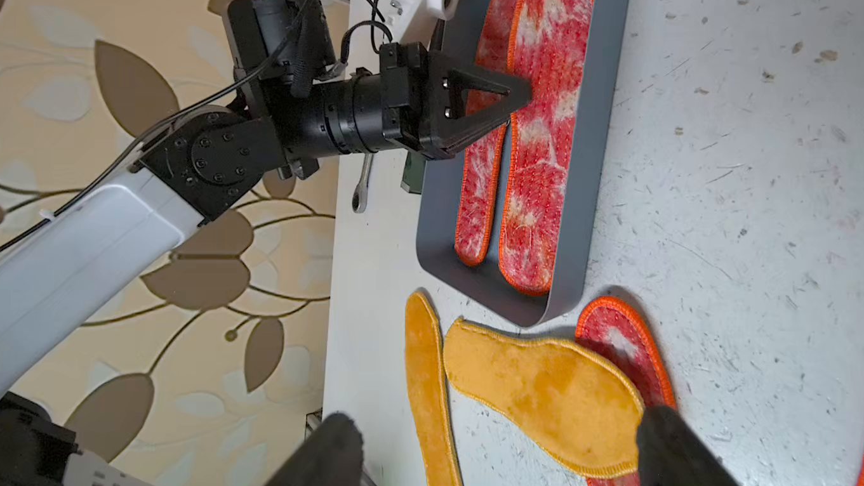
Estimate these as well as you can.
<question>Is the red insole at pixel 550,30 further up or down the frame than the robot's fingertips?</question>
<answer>Up.</answer>
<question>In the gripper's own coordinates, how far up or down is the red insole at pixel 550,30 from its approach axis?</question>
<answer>4.8 centimetres up.</answer>
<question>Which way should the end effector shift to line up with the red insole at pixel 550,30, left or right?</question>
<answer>Right.</answer>
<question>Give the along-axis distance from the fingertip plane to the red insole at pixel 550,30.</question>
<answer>28.0 centimetres.</answer>
